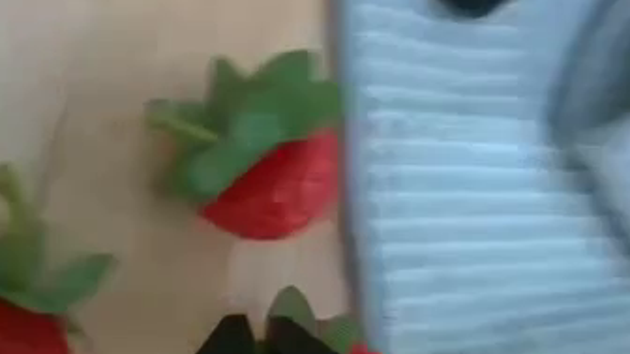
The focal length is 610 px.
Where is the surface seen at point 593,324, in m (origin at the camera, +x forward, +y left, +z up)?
(0.179, -0.076, -0.041)

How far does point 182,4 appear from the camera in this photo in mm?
134

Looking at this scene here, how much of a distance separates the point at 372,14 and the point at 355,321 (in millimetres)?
75

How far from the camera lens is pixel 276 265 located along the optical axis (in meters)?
0.140

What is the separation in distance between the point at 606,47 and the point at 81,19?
0.152 m

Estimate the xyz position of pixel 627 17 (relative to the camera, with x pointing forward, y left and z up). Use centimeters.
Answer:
(20.1, -9.0, 4.6)

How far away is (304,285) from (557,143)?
9.1 centimetres

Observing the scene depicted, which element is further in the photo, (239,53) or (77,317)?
(239,53)

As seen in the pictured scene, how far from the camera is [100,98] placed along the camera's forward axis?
0.399ft

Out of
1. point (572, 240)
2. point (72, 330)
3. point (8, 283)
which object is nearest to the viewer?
point (8, 283)

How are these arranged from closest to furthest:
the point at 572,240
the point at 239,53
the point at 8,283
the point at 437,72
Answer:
the point at 8,283, the point at 239,53, the point at 437,72, the point at 572,240

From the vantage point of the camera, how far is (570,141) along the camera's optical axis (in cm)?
18.6

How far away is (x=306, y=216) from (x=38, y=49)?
62 millimetres

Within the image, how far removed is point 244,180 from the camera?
0.114 meters

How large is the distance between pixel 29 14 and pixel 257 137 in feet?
0.172

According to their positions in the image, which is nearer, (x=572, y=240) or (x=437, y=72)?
(x=437, y=72)

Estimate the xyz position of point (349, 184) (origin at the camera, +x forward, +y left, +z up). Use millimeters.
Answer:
(150, -8, -2)

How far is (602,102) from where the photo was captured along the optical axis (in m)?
0.189

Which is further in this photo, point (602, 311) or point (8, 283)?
point (602, 311)

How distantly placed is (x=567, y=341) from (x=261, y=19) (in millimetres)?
116

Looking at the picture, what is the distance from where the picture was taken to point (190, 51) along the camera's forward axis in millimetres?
134

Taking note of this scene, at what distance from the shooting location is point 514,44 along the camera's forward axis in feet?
0.602

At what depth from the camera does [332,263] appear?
14.8cm
